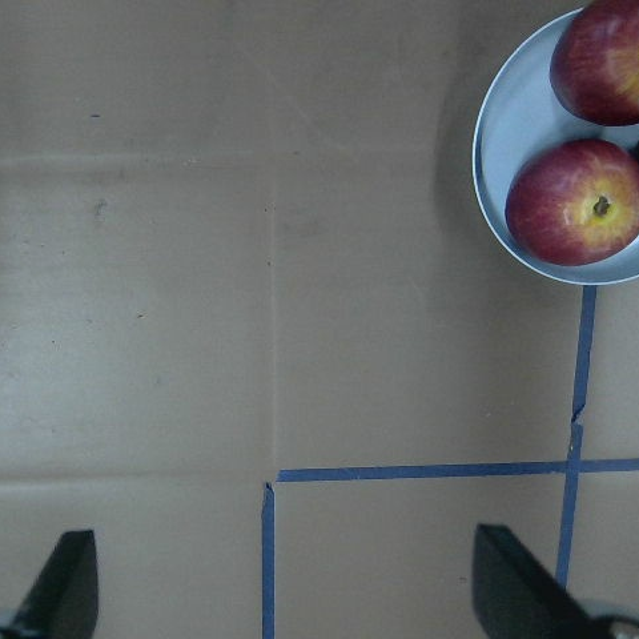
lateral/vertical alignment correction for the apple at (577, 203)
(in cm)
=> Right: 19.1 cm and up: 10.8 cm
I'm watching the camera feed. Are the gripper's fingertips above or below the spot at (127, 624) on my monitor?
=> Above
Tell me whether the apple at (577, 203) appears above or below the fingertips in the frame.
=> Above
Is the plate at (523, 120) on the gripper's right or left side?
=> Right
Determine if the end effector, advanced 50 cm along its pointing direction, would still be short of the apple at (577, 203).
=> No
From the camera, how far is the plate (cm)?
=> 41.8 cm
